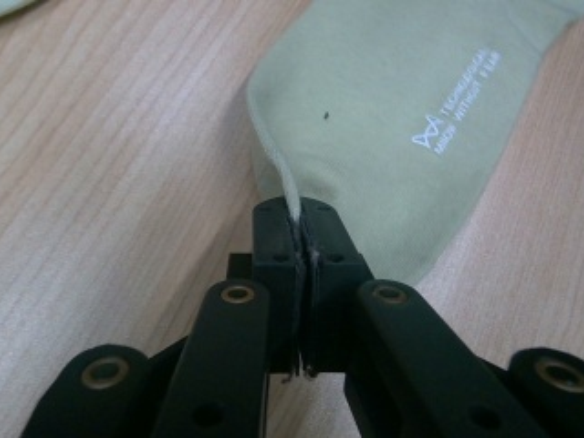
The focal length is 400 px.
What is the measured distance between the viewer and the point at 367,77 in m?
0.118

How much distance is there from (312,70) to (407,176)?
1.62 inches

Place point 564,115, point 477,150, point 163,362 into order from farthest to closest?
point 564,115, point 477,150, point 163,362

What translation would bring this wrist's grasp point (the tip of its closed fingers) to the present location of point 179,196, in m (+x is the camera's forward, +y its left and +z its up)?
(0.001, 0.032, 0.014)

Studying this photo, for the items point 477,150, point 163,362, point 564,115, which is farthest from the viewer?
point 564,115

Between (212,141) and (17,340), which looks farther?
(212,141)

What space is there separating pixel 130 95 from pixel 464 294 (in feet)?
0.387

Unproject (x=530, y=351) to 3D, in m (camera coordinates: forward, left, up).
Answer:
(0.065, -0.037, -0.021)

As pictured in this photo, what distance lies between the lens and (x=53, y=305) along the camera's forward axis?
10.1 centimetres

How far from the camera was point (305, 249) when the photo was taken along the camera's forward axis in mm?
86

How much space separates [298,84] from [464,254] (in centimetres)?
7.0

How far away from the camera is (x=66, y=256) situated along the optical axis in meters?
0.105

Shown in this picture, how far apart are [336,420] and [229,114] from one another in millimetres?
94

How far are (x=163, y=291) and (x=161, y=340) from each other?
0.043 ft

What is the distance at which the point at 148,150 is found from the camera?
117mm

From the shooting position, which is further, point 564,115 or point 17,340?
point 564,115

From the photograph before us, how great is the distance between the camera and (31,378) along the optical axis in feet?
0.312

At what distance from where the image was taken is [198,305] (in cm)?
10.7

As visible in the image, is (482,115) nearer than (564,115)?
Yes

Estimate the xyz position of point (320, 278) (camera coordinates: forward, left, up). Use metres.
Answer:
(0.077, -0.005, -0.011)

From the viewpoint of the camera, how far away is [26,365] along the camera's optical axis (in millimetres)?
96

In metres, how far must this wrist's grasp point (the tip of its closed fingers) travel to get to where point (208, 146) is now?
0.039

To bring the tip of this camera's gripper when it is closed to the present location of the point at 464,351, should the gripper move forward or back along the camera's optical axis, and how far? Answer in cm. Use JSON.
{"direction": "back", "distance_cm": 5.3}

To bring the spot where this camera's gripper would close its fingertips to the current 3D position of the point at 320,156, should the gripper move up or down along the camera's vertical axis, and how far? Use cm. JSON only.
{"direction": "up", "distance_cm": 2.4}

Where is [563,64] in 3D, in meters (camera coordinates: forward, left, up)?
(0.150, -0.095, 0.055)

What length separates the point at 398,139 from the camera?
0.112m
